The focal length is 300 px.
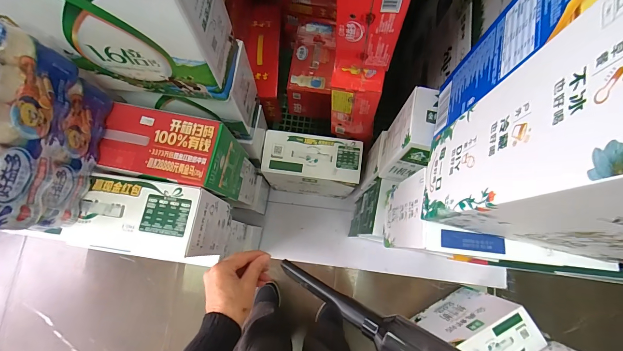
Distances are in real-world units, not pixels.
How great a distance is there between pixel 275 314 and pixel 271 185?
431 millimetres

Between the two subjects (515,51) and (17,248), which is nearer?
(515,51)

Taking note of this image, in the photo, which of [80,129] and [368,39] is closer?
[80,129]

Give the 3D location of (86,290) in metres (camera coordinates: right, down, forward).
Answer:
(-0.816, 0.418, 1.098)

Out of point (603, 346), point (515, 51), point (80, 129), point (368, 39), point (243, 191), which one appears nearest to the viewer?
point (515, 51)

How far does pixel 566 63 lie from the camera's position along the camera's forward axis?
0.668 ft

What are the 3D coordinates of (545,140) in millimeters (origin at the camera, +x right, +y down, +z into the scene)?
(162, -24, 210)

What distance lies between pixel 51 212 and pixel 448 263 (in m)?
1.06

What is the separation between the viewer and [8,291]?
1068 mm

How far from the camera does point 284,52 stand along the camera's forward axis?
3.483ft

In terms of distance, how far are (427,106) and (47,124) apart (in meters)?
0.52

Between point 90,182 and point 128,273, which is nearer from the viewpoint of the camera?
point 90,182

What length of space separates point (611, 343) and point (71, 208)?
5.976ft

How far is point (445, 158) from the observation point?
0.38 meters

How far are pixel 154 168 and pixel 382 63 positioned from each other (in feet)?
1.39

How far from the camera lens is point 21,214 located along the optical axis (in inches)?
13.02

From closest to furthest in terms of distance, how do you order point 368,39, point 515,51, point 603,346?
point 515,51
point 368,39
point 603,346

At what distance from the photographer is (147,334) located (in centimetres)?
104.3

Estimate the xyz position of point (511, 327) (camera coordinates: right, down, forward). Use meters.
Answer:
(0.537, 0.408, 0.812)

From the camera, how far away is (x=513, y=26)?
30.0 centimetres

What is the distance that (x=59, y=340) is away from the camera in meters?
1.04

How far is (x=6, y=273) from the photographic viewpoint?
1.09m

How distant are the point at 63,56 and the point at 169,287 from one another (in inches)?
36.16
